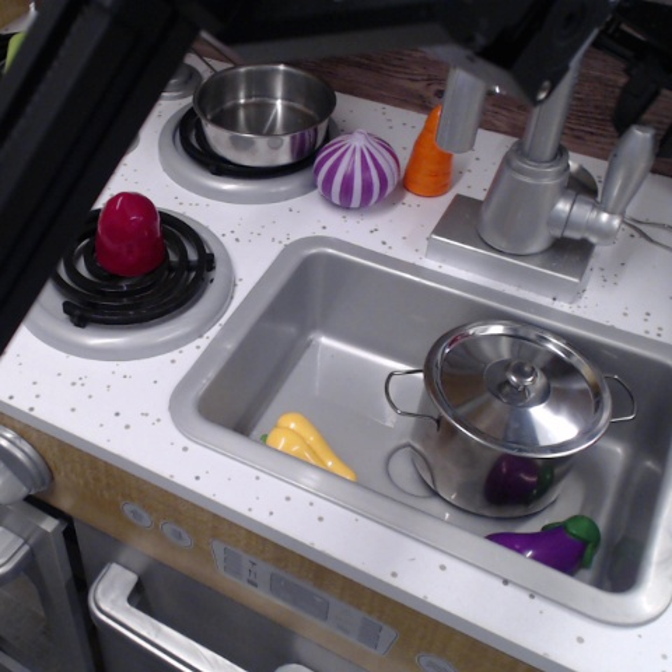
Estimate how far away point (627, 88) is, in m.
0.446
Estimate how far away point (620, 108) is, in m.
0.461
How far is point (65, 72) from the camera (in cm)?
15.3
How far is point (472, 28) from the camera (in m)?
0.147
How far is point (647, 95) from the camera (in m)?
0.442
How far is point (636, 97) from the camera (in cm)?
44.7
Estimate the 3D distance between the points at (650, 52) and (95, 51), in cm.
37.8
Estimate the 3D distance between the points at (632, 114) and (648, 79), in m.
0.029
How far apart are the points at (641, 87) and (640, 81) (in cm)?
0.4
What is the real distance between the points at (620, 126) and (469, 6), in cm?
38.7
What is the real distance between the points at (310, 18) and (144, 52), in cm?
3.1
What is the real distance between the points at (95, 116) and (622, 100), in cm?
38.9
